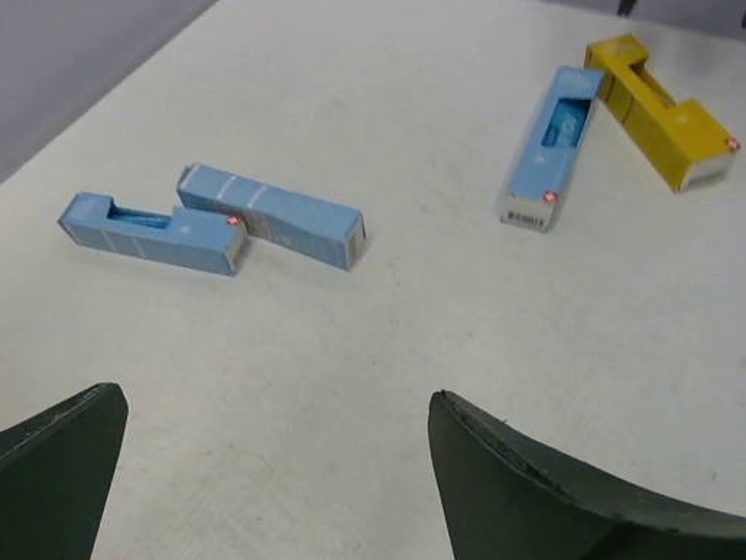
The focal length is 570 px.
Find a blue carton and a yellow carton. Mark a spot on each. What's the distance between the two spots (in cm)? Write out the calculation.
Blue carton: pixel (311, 226), depth ≈ 43.1 cm
Yellow carton: pixel (690, 149), depth ≈ 41.6 cm
Difference across the image ≈ 28.5 cm
Depth difference = 43.1 − 41.6 = 1.5 cm
Total distance = √(difference across the image² + depth difference²) = √(28.5² + 1.5²) = 28.5 cm
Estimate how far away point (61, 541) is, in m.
0.113
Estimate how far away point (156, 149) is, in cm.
56.7
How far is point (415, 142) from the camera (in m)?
0.513
